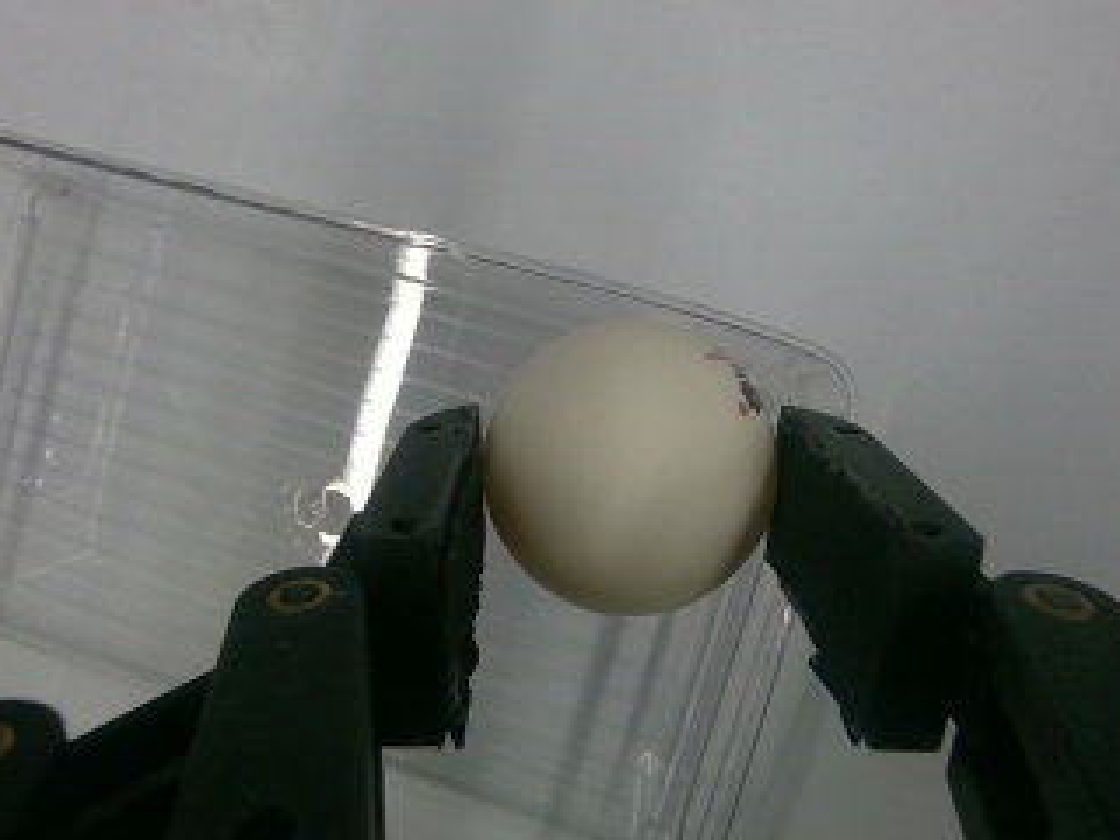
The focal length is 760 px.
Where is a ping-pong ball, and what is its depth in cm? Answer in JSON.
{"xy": [628, 481], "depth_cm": 8.0}
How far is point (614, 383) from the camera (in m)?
0.084
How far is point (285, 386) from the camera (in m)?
0.245
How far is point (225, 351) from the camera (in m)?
0.247
